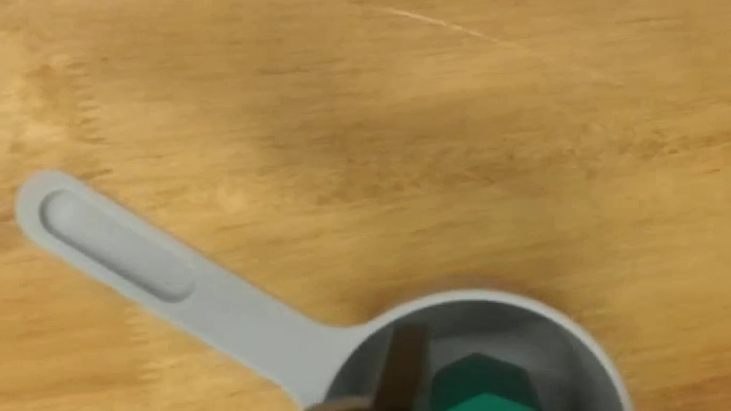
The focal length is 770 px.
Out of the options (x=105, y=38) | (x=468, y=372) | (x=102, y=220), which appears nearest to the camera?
(x=102, y=220)

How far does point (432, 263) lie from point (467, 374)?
0.127 feet

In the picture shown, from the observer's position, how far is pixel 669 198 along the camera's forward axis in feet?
0.79

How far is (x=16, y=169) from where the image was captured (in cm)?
26.0

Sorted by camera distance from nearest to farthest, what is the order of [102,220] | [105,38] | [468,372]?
[102,220] → [468,372] → [105,38]

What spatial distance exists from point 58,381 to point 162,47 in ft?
0.37

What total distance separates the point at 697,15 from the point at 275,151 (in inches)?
5.49

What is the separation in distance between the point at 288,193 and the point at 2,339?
10.2 centimetres

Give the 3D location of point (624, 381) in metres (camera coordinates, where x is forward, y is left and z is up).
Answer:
(0.248, -0.087, -0.059)

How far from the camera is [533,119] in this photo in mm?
243

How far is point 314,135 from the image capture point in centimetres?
25.0

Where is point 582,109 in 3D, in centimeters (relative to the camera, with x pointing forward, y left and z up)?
(24.2, -6.9, 3.1)

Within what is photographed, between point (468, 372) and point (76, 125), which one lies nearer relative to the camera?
point (468, 372)

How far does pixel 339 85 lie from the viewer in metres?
0.25

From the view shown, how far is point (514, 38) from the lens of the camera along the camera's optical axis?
0.24m

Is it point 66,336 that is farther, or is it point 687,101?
point 66,336

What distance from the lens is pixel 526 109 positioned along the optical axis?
243mm

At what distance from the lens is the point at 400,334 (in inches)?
5.76

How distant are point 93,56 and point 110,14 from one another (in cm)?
1.4

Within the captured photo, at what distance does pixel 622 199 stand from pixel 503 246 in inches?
1.65

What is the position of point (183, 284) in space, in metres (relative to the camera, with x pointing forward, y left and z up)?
(0.199, 0.044, -0.020)

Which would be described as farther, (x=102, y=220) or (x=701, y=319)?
(x=701, y=319)

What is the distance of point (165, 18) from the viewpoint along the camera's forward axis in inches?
9.90
